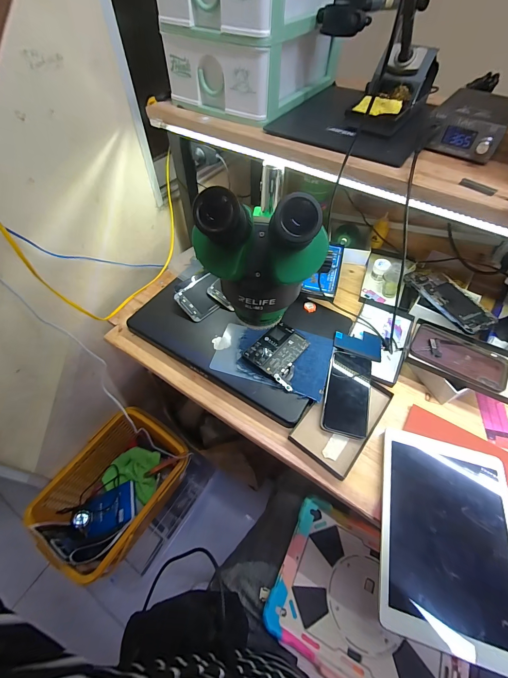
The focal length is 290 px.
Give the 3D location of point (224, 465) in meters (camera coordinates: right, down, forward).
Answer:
(-0.079, 0.335, 0.769)

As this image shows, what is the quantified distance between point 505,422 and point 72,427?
0.893 meters

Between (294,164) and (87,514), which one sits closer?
(294,164)

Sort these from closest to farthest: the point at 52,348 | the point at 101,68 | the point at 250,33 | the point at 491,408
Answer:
the point at 250,33 < the point at 101,68 < the point at 491,408 < the point at 52,348

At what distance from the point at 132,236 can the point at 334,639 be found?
0.758 meters

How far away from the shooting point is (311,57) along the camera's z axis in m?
0.463

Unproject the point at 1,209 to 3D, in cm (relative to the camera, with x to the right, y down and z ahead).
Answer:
(-34.7, -17.7, 39.9)

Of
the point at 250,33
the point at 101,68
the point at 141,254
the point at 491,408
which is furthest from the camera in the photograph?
the point at 141,254

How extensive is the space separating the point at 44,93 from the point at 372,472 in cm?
70.1

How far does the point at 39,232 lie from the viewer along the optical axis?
1.515 feet

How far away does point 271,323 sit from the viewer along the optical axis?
415 mm

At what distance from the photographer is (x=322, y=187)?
2.150ft

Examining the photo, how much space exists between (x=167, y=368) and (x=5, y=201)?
1.088 ft

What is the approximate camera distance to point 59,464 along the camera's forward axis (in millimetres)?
727

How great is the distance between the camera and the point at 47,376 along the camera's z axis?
1.943 feet

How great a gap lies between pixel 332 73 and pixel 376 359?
1.701 ft

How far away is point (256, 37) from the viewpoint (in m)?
0.349

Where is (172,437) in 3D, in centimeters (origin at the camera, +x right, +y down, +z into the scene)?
(-22.9, 27.4, 81.2)

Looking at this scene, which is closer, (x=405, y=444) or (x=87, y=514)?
(x=405, y=444)

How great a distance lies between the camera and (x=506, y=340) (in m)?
0.569

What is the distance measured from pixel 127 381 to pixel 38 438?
237 millimetres

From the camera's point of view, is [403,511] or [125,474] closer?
[403,511]

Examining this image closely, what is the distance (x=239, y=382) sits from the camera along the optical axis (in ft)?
1.604
